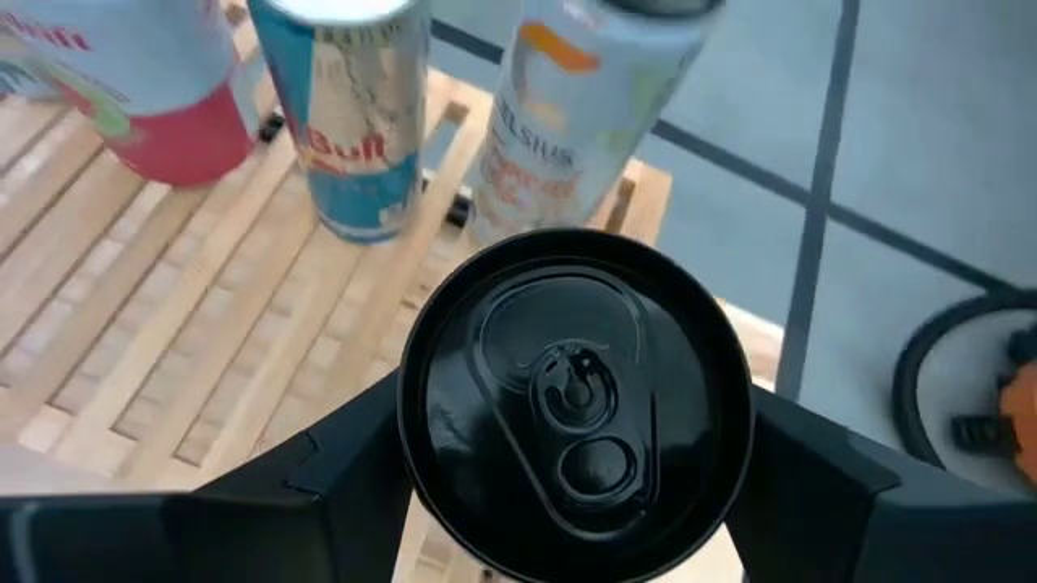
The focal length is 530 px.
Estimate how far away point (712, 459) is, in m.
0.083
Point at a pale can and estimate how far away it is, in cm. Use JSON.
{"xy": [600, 55], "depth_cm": 13.8}
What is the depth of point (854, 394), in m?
1.440
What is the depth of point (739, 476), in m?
0.079
